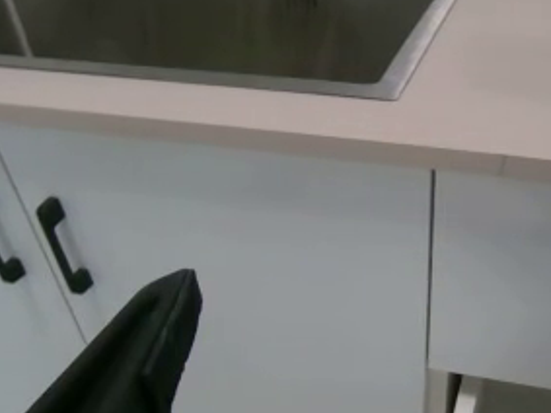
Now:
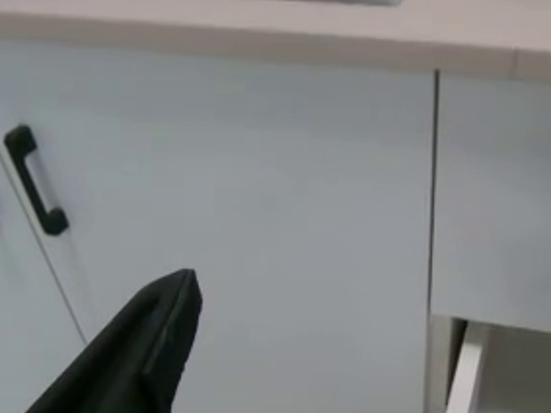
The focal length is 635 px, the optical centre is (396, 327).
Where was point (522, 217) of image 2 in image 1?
[512, 290]
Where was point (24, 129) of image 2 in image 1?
[54, 201]
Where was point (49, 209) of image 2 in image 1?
[75, 269]
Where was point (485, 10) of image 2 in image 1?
[478, 106]
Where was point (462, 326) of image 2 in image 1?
[457, 379]
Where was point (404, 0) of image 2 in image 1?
[402, 94]
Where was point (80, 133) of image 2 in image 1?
[106, 207]
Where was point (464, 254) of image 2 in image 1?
[459, 319]
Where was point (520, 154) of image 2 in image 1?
[509, 238]
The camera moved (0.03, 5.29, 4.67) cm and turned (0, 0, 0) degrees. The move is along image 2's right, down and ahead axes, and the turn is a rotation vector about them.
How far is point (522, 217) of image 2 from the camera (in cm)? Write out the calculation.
Same point in image 1: (512, 290)
Lens distortion: small
Without the rotation = (512, 290) rotated by (0, 0, 0) degrees = (512, 290)
Parallax in y = 290 - 217 = 73 px
Pixels from centre = 290 - 327 = -37 px
Depth = (focal length * move down - pixels from centre * move ahead) / parallax = (635 * 5.29 - (-37) * 4.67) / 73 = (3359.15 - (-172.79)) / 73 = 3531.94 / 73 = 48.4 cm
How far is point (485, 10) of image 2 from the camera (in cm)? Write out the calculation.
Same point in image 1: (478, 106)
Lens distortion: small
Without the rotation = (478, 106) rotated by (0, 0, 0) degrees = (478, 106)
Parallax in y = 106 - 10 = 96 px
Pixels from centre = 106 - 327 = -221 px
Depth = (focal length * move down - pixels from centre * move ahead) / parallax = (635 * 5.29 - (-221) * 4.67) / 96 = (3359.15 - (-1032.07)) / 96 = 4391.22 / 96 = 45.7 cm
